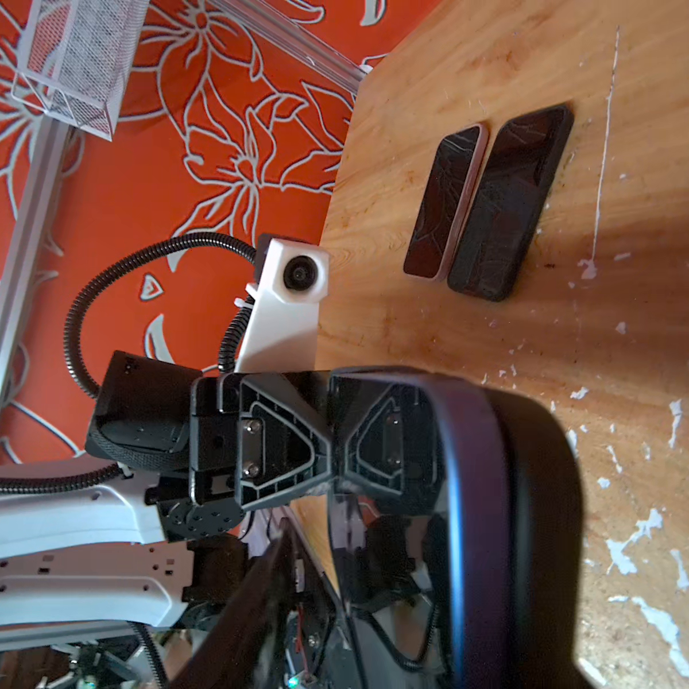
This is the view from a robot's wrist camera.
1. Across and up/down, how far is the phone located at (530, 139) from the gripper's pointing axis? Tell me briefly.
Move 130 millimeters to the right and 78 millimeters up.
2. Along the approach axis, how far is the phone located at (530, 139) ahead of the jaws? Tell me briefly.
Roughly 289 millimeters ahead of the tips.
